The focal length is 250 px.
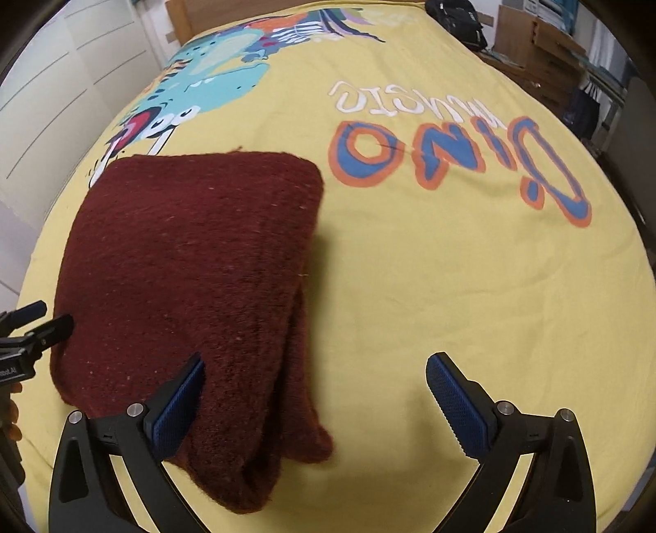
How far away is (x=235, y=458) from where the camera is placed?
81 millimetres

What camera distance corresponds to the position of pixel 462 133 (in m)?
0.243

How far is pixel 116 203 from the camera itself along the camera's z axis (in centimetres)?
13.9

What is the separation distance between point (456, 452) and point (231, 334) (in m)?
0.157

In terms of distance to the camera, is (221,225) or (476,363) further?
(476,363)

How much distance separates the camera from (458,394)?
0.250ft

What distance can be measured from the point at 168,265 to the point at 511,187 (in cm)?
30.0

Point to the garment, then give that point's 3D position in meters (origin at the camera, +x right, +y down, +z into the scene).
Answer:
(192, 279), at (-0.064, -0.001, 0.111)

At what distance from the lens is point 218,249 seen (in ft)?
0.377

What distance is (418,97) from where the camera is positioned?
29.3 centimetres

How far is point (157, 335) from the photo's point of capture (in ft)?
0.358

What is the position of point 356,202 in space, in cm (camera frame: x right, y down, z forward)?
(2.8, -6.7, 20.9)

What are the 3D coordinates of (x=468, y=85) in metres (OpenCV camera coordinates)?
(0.290, -0.393, 0.331)

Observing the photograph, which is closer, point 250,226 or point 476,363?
point 250,226

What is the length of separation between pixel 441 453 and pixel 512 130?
16.64 inches

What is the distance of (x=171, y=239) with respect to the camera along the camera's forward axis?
120 mm

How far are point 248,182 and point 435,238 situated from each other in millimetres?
145
